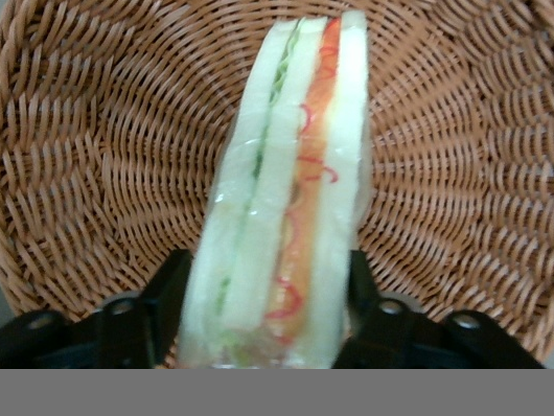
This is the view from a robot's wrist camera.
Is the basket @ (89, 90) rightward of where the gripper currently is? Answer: No
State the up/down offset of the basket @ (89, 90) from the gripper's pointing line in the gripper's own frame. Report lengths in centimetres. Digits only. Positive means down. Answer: -6.8
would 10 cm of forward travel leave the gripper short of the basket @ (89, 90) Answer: No
